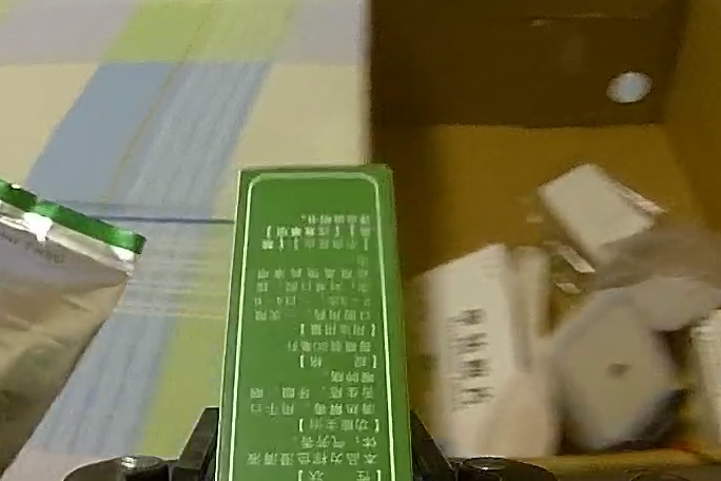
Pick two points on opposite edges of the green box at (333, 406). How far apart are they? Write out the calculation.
True size ≈ 2.7 cm
Opposite edges: (221, 406), (409, 406)
Size in the image = 409 - 221 = 188 px
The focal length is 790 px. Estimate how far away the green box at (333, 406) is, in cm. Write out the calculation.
Distance = focal length × true size / size in the image = 790 × 2.7 / 188 = 11.3 cm
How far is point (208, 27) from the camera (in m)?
0.660
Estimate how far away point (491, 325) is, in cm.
34.7
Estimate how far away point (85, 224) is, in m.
0.227
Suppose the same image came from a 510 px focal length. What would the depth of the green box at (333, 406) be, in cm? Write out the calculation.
Distance = focal length × true size / size in the image = 510 × 2.7 / 188 = 7.3 cm
